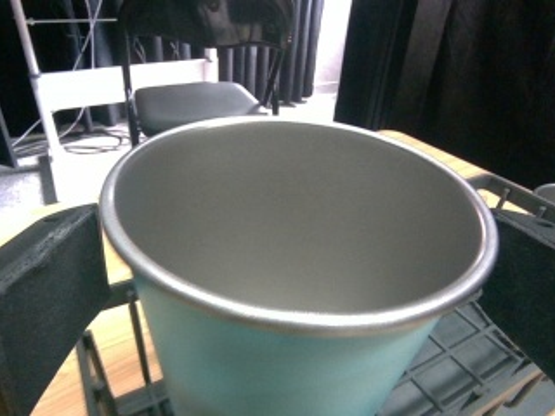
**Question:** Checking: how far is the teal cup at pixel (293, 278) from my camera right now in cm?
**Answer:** 14.3cm

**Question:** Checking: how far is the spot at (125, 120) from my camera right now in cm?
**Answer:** 198.6cm

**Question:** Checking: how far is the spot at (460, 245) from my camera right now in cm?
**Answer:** 7.9cm

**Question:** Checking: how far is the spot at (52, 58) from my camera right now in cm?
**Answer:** 158.4cm

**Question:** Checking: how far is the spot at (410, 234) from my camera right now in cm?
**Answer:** 11.0cm

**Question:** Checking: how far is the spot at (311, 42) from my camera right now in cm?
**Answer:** 220.3cm

